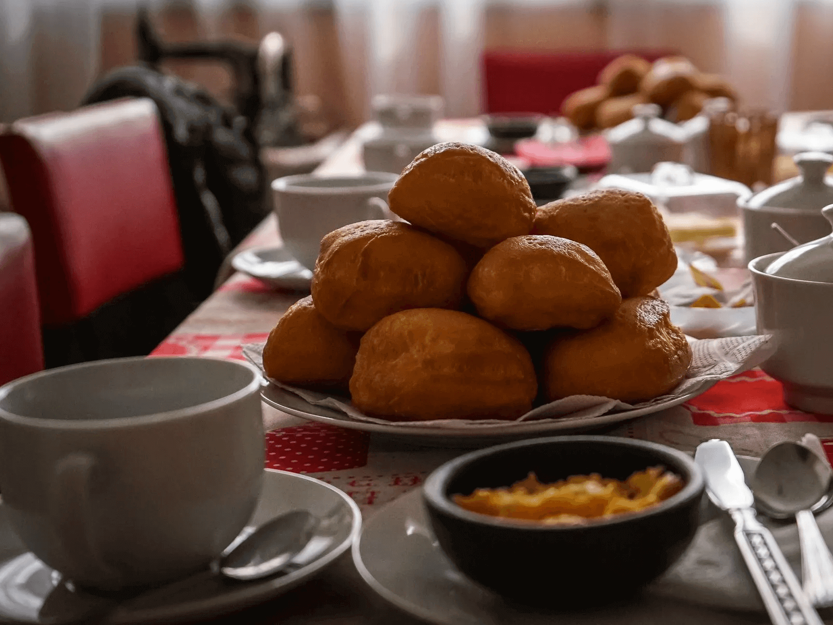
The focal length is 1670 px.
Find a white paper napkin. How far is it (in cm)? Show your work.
Location: (578, 407)
Endpoints: (272, 382), (769, 356)
Apparent span = sqrt((769 - 272)^2 + (382 - 356)^2) = 498 px
True span: about 26.3 cm
Depth = focal length * true span / apparent span = 1670 * 26.3 / 498 = 88.2 cm
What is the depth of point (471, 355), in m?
0.817
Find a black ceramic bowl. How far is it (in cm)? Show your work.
Location: (572, 544)
Endpoints: (430, 521), (698, 519)
Apparent span = sqrt((698 - 430)^2 + (521 - 519)^2) = 268 px
True span: about 10.5 cm
Depth = focal length * true span / apparent span = 1670 * 10.5 / 268 = 65.4 cm
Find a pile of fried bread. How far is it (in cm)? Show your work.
Location: (485, 299)
Endpoints: (278, 321), (674, 270)
Apparent span = sqrt((674 - 278)^2 + (321 - 270)^2) = 399 px
True span: about 20.3 cm
Depth = focal length * true span / apparent span = 1670 * 20.3 / 399 = 85.0 cm
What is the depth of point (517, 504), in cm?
67.1
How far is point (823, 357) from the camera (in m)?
0.889
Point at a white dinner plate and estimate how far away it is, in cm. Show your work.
Location: (460, 434)
Endpoints: (262, 399), (705, 389)
Apparent span = sqrt((705 - 262)^2 + (399 - 389)^2) = 443 px
True span: about 21.7 cm
Depth = focal length * true span / apparent span = 1670 * 21.7 / 443 = 81.8 cm
